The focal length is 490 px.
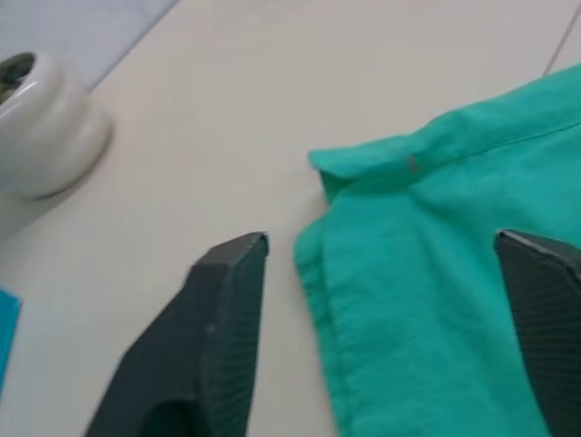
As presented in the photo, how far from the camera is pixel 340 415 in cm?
19.9

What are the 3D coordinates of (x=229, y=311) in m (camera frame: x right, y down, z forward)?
(-0.008, 0.013, 0.069)

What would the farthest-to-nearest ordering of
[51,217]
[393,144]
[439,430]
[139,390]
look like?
[51,217], [393,144], [439,430], [139,390]

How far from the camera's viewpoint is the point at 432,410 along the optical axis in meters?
0.183

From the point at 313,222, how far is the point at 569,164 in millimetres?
130

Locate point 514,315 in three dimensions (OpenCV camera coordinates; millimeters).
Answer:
(42, 18, 88)

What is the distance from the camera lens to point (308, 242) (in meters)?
0.258

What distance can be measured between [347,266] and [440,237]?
4.7cm

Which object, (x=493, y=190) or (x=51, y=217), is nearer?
(x=493, y=190)

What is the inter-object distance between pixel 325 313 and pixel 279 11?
0.337m

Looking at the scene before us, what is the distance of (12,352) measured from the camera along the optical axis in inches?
13.68

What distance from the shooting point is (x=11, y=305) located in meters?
0.364

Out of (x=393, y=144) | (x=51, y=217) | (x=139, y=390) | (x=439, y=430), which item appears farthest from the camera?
(x=51, y=217)

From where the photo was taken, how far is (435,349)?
0.643ft

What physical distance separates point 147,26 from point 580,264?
0.612 m

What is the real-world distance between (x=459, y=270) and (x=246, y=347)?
0.158 meters

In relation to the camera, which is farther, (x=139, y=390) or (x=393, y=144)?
(x=393, y=144)

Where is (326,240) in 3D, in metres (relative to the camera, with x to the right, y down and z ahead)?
(0.019, 0.011, 0.250)

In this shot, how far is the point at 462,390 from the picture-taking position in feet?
0.597

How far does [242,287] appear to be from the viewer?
0.077m

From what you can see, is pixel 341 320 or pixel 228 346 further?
pixel 341 320

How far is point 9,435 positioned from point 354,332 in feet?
0.738

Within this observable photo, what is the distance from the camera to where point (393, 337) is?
0.207 metres
